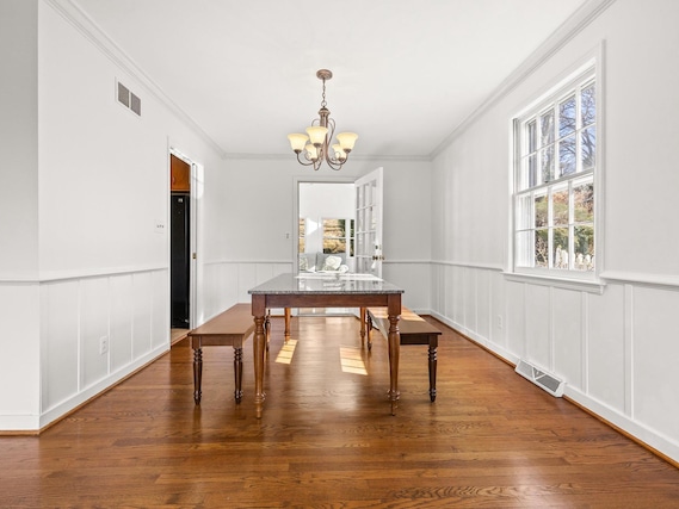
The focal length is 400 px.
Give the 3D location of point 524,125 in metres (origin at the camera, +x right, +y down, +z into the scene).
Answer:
(1.58, -1.10, 3.48)

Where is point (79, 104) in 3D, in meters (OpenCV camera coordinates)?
(-1.66, -0.96, 2.55)

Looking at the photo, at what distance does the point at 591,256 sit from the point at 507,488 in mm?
1627

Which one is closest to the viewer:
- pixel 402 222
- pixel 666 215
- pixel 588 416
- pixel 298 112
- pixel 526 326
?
pixel 666 215

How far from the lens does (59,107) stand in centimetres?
236

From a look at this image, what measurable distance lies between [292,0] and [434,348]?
234 centimetres

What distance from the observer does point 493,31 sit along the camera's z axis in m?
2.74

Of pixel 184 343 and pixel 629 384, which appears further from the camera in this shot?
pixel 184 343

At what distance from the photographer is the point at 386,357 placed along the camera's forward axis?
377 centimetres

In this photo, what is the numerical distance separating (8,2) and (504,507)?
11.1ft

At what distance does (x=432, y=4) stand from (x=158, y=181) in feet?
8.99

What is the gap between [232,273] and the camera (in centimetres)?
607

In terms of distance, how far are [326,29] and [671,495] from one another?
304cm

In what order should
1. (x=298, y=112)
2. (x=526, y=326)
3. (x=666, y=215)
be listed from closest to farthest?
1. (x=666, y=215)
2. (x=526, y=326)
3. (x=298, y=112)

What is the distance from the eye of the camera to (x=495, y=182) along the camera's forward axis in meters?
3.87

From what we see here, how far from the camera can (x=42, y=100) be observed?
7.25 ft

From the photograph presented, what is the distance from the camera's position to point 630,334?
2.15 metres

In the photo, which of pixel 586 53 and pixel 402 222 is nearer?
pixel 586 53

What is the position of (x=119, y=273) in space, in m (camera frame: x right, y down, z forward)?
(-1.66, 0.14, 3.03)

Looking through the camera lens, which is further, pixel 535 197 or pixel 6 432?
pixel 535 197

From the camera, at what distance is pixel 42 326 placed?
220 centimetres

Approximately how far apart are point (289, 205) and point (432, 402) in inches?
163

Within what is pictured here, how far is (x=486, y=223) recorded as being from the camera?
411 cm
